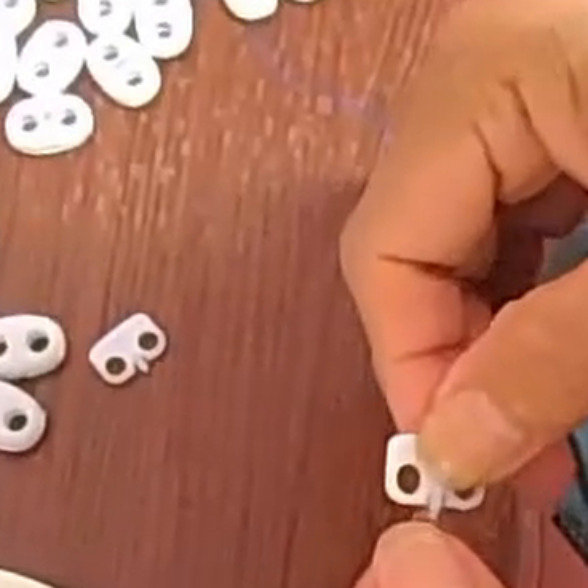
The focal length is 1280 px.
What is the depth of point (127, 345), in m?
0.32
